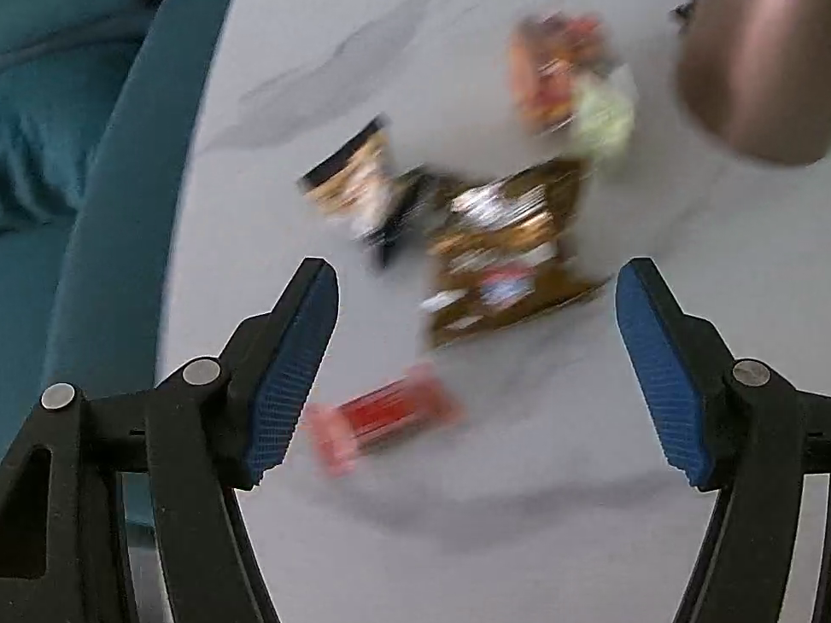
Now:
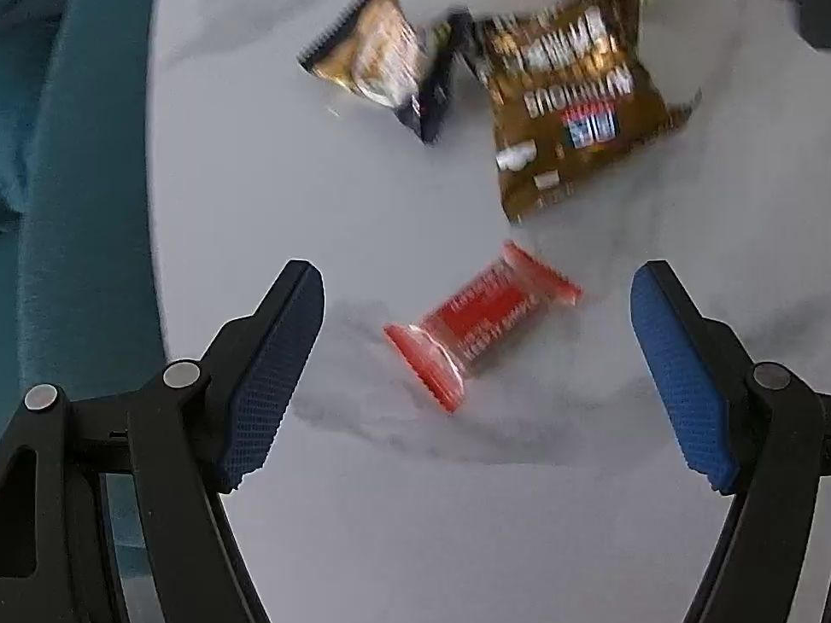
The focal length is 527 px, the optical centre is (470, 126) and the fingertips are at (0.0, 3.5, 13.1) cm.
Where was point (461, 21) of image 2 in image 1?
[425, 179]
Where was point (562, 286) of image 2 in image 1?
[448, 409]
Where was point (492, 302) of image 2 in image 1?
[385, 411]
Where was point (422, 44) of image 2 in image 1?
[392, 190]
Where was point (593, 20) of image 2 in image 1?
[538, 195]
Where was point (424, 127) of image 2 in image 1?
[385, 256]
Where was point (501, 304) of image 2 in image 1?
[393, 414]
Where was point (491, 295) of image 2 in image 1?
[386, 406]
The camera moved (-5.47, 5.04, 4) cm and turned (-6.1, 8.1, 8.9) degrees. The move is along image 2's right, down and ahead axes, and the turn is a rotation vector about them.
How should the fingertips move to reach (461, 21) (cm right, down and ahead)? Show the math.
Match in image 1: (425, 179)
Lens distortion: small
With the camera's turn undone = (425, 179) rotated by (6.1, -8.1, -8.9) degrees = (354, 136)
Parallax in y = 136 - 21 = 115 px
Pixels from centre = 136 - 126 = 10 px
Depth = (focal length * move down - pixels from centre * move ahead) / parallax = (527 * 5.04 - 10 * 4) / 115 = (2656.08 - 40) / 115 = 2616.08 / 115 = 22.7 cm
Right of the camera = (x - centre x) * depth / focal length = (461 - 470) * 22.7 / 527 = -0.4 cm
Down from the camera = (y - centre y) * depth / focal length = (21 - 126) * 22.7 / 527 = -4.5 cm
Offset = (right, down, depth) - fingertips = (-0.4, -4.5, 22.7) - (0.0, 3.5, 13.1) = (-0.4, -8.0, 9.6) cm
Between the fingers? no
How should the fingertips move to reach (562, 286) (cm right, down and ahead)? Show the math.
Match in image 1: (448, 409)
Lens distortion: large, but it mostly cancels out here
With the camera's turn undone = (448, 409) rotated by (6.1, -8.1, -8.9) degrees = (414, 349)
Parallax in x = 414 - 562 = -148 px
Pixels from centre = 414 - 470 = -56 px
Depth = (focal length * move right - pixels from centre * move ahead) / parallax = (527 * (-5.47) - (-56) * 4) / (-148) = (-2882.69 - (-224)) / (-148) = -2658.69 / (-148) = 18.0 cm
Right of the camera: about 3.3 cm
Down from the camera: about 5.7 cm
Offset = (right, down, depth) - fingertips = (3.3, 5.7, 18.0) - (0.0, 3.5, 13.1) = (3.3, 2.2, 4.9) cm
Between the fingers? no
